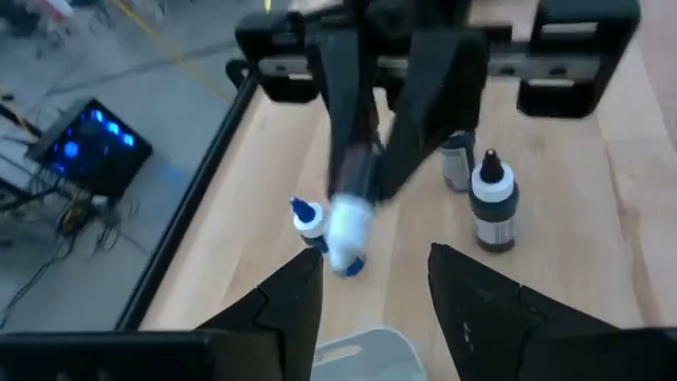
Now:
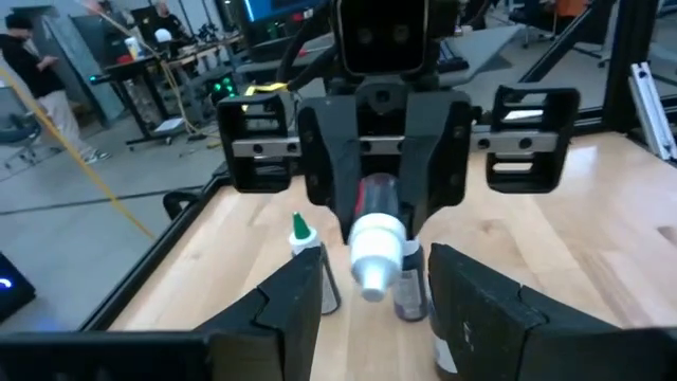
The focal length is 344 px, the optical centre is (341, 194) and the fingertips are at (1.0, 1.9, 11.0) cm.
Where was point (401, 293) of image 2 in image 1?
[449, 170]
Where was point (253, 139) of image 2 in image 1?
[277, 56]
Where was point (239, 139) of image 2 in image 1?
[266, 56]
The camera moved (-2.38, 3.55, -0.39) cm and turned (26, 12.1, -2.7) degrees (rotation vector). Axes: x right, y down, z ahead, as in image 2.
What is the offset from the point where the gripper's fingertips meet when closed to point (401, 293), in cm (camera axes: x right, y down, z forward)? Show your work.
In image 1: (449, 170)
Lens distortion: small
Corrected for the turn = (449, 170) rotated by (-26, -12.1, 2.7) degrees = (374, 335)
Disparity in y = 335 - 293 = 42 px
Pixels from centre = 335 - 194 = 141 px
Depth = (focal length * move down - pixels from centre * move ahead) / disparity = (344 * 3.55 - 141 * (-0.39)) / 42 = (1221.2 - (-54.99)) / 42 = 1276.19 / 42 = 30.4 cm
Right of the camera = (x - centre x) * depth / focal length = (401 - 341) * 30.4 / 344 = 5.3 cm
Down from the camera = (y - centre y) * depth / focal length = (293 - 194) * 30.4 / 344 = 8.7 cm
Offset = (right, down, depth) - fingertips = (5.3, 8.7, 30.4) - (1.0, 1.9, 11.0) = (4.3, 6.8, 19.4) cm
Between the fingers? no
